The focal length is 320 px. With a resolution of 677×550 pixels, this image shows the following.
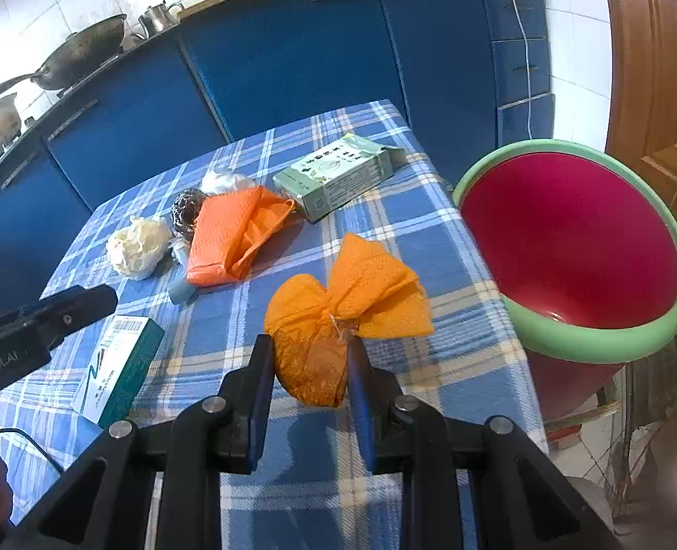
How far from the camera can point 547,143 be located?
261 mm

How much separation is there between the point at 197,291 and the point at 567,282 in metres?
0.433

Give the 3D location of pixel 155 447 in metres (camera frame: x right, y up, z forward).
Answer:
(-0.046, -0.045, 0.062)

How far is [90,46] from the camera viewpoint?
434 mm

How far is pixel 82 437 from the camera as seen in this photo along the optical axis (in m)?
0.153

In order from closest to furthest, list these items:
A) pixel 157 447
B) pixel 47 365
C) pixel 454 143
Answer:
pixel 157 447, pixel 47 365, pixel 454 143

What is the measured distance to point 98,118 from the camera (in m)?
0.452

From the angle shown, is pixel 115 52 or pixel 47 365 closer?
pixel 47 365

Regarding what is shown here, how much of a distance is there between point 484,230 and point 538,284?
0.147 meters

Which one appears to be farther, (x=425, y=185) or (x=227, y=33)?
(x=227, y=33)

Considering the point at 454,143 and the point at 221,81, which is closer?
the point at 221,81

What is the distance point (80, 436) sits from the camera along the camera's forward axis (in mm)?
154

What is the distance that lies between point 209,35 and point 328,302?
2.094 feet

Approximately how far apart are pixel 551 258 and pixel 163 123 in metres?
0.735

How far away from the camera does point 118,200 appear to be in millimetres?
447

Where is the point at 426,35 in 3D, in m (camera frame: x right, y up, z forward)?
(0.245, 0.614, 0.619)

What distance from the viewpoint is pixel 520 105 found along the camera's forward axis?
88.1 cm

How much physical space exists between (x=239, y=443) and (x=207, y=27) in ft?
2.255

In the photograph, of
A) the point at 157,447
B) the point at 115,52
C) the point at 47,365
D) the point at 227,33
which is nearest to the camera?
the point at 157,447

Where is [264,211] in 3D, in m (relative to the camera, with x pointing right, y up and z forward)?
(-0.056, 0.048, 0.229)

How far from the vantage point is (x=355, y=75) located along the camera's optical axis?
2.087ft

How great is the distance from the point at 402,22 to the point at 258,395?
0.839 metres

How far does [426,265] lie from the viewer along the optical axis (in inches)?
7.16
